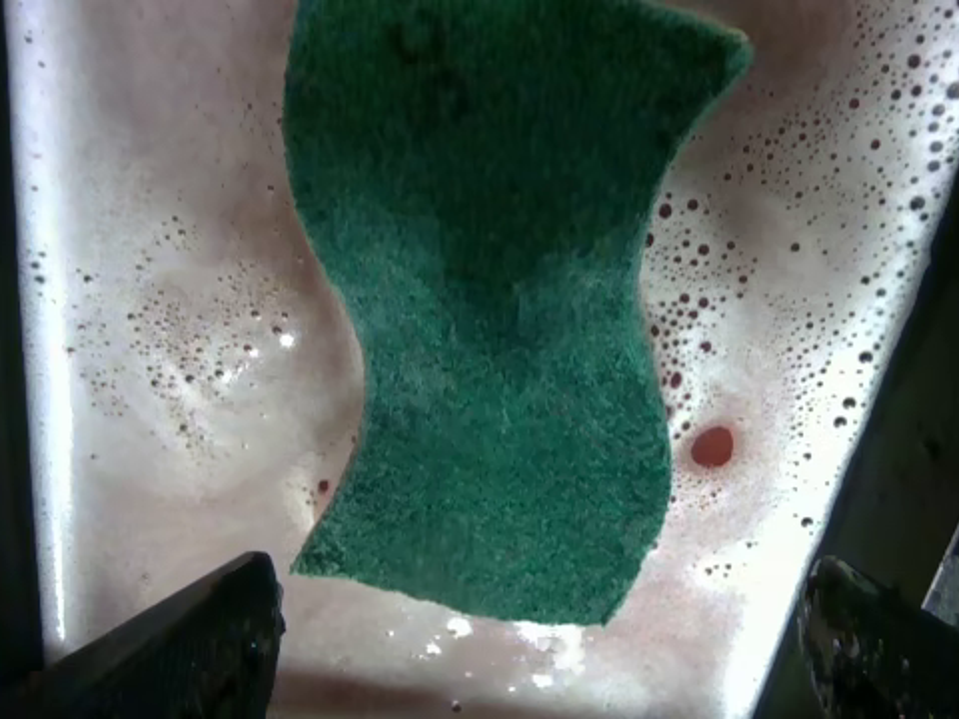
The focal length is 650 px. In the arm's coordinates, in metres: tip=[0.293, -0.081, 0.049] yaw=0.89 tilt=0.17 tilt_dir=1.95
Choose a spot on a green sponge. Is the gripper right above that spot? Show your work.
Green sponge: at (496, 300)
Spot straight below the gripper: (527, 502)
Gap right in the image: about -0.005 m
Gap up in the image: about 0.037 m
Image right, in the arm's axes = (cos(yaw), sin(yaw)) = (cos(0.89), sin(0.89)) = (0.629, 0.777)
Image up, in the arm's axes = (-sin(yaw), cos(yaw)) = (-0.777, 0.629)
Move = gap right * image right + gap up * image up = -0.005 * (0.629, 0.777) + 0.037 * (-0.777, 0.629) = (-0.032, 0.019) m
New position = tip + move = (0.293, -0.081) + (-0.032, 0.019) = (0.261, -0.062) m
Length of the move = sqrt((-0.032)^2 + 0.019^2) = 0.037 m
Lined up (within 0.02 m)? 0.037 >= 0.02, so no
